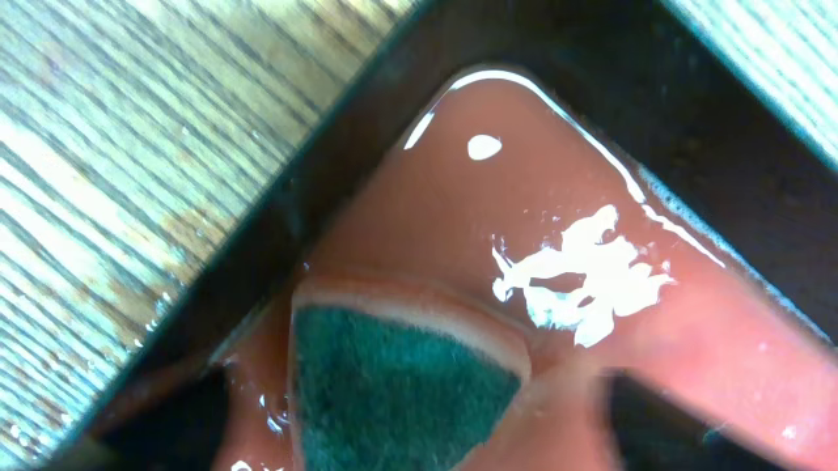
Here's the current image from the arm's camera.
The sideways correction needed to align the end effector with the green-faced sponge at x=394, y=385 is 0.5 cm to the left.
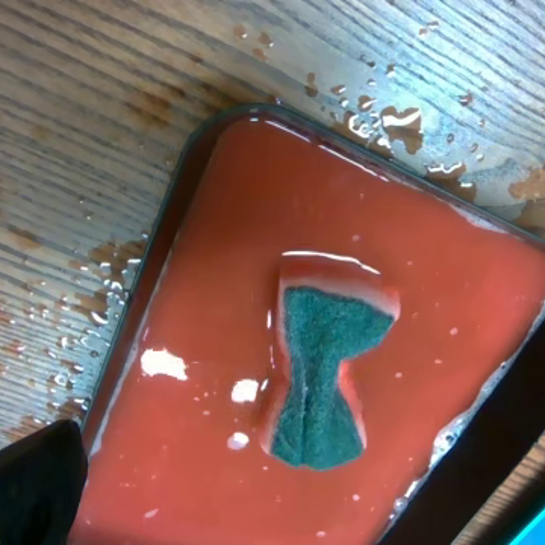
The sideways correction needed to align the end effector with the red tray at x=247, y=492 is 4.1 cm to the left.
